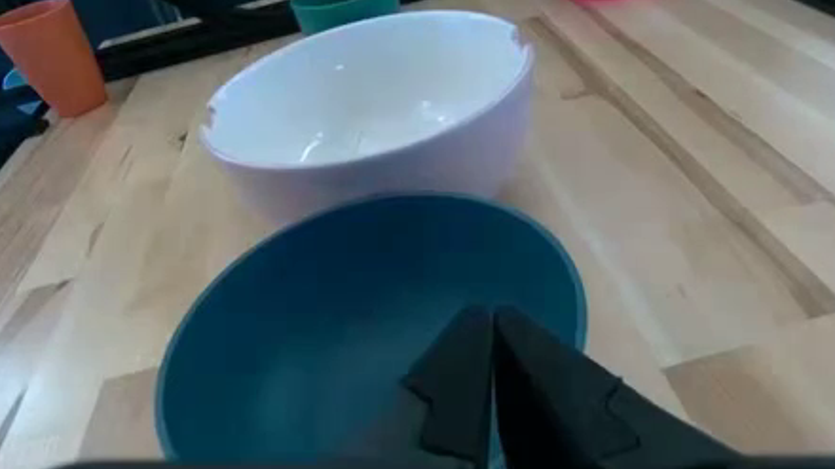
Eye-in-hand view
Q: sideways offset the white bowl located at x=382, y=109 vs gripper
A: Left: 1.8 inches.
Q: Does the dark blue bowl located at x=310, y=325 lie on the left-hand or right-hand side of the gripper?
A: Left.
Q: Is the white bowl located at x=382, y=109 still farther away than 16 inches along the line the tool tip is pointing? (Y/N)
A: N.
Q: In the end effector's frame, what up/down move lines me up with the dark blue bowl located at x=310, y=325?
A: Down: 3.2 inches.
